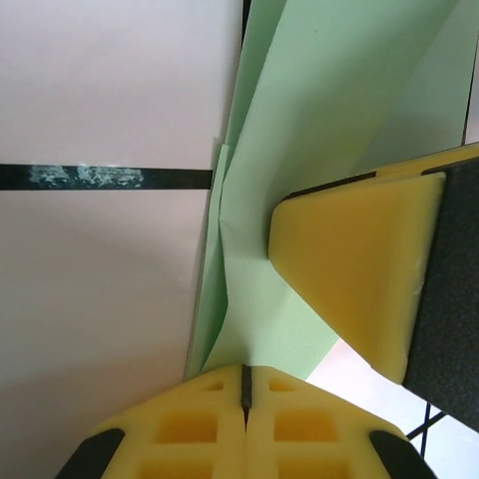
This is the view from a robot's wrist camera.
Tell me which way, left or right, the TCP should go for the paper at <322, 150>.
Right.
In the camera on the hand, the paper at <322, 150> is how much up or down from the gripper center line in inches?
1.9 inches up.
Camera distance of the paper at <322, 150> in inches?
3.9 inches.
